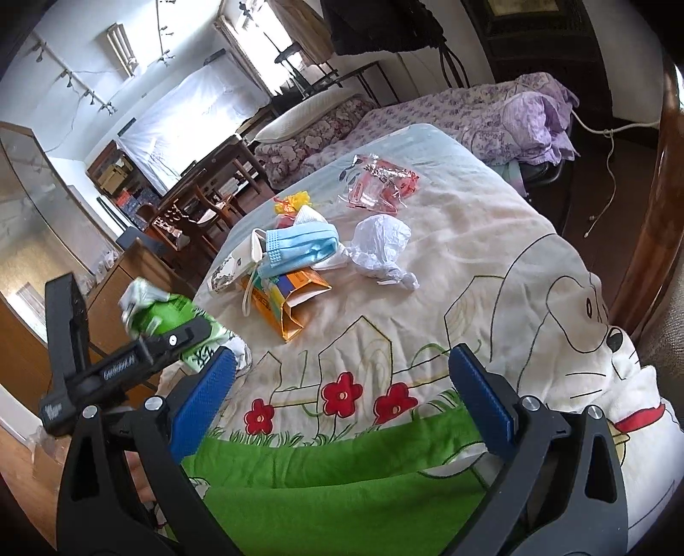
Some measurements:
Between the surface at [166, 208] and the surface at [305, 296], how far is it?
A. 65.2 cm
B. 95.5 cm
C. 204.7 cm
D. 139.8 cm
D. 139.8 cm
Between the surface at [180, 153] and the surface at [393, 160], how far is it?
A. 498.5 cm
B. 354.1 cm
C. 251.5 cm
B. 354.1 cm
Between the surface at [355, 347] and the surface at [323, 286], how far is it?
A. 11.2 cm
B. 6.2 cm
B. 6.2 cm
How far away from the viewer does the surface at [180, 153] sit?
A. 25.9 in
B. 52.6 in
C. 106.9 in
C. 106.9 in
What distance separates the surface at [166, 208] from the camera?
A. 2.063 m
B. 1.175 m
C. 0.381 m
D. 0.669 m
B. 1.175 m
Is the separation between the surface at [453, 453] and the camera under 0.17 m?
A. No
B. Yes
B. Yes
